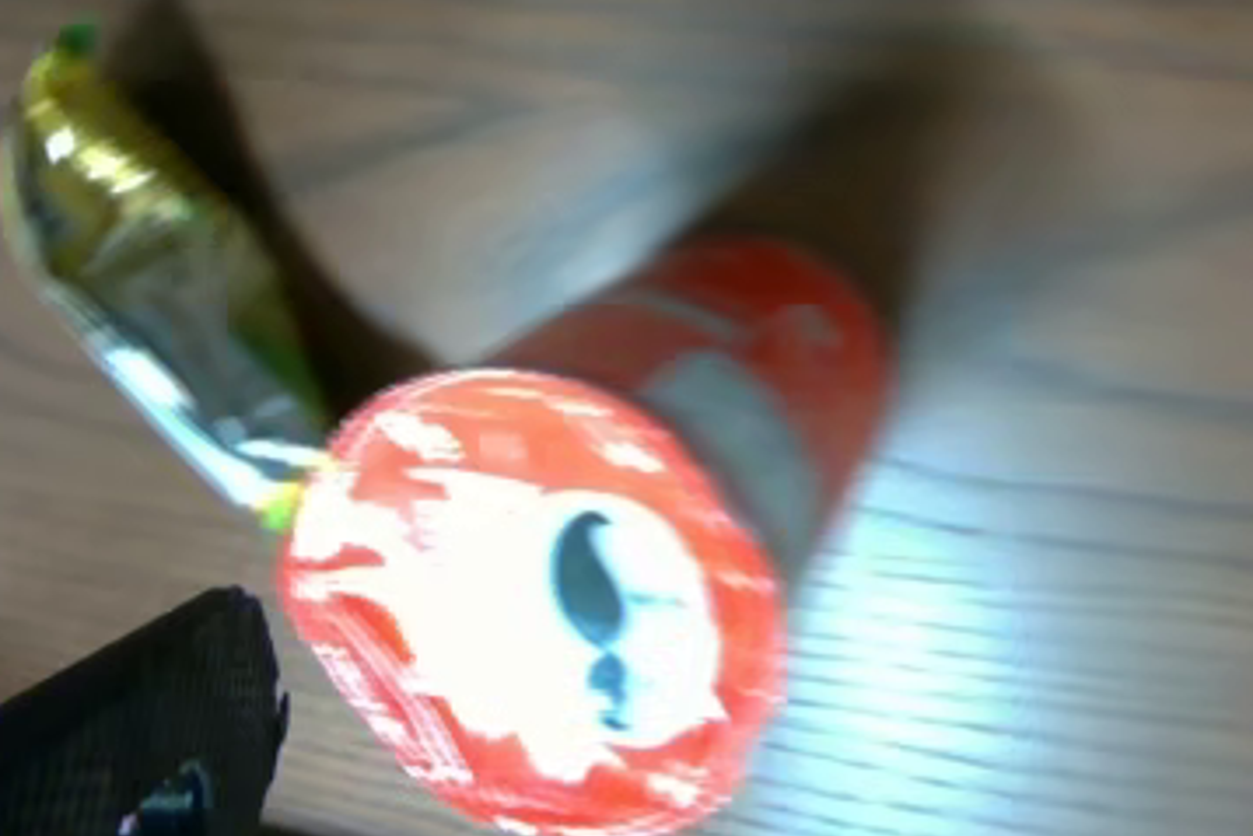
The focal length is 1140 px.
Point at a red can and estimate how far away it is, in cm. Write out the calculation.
Pixel: (572, 501)
Opposite edges: (345, 426), (788, 589)
Span in the image = √((788 - 345)² + (589 - 426)²) = 472 px
Physical span ≈ 6.5 cm
Distance = focal length × physical span / span in the image = 1140 × 6.5 / 472 = 15.7 cm
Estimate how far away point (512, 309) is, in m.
0.258
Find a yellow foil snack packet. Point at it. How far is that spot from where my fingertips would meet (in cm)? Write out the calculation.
Where the fingertips would meet: at (775, 674), depth ≈ 9.5 cm
Yellow foil snack packet: at (138, 250), depth ≈ 24.3 cm
Forward = object depth - fingertip depth = 24.3 - 9.5 = 14.8 cm
Right of the fingertips ≈ -13.7 cm
Down from the fingertips ≈ -3.6 cm
Total distance = √(forward² + right² + down²) = √(14.8² + (-13.7)² + (-3.6)²) = 20.5 cm
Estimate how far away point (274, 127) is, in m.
0.264
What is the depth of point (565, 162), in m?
0.247
